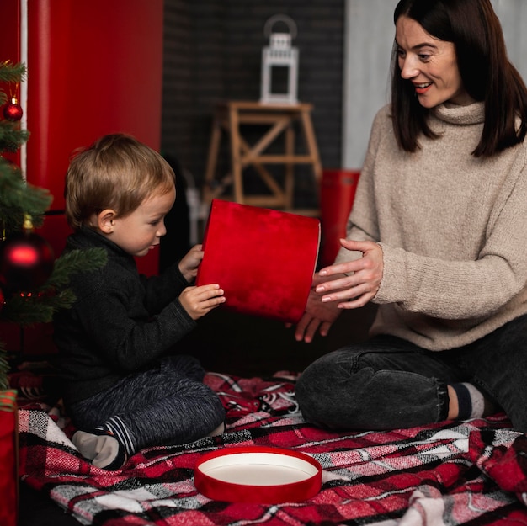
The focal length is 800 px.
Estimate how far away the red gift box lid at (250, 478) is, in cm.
126.7
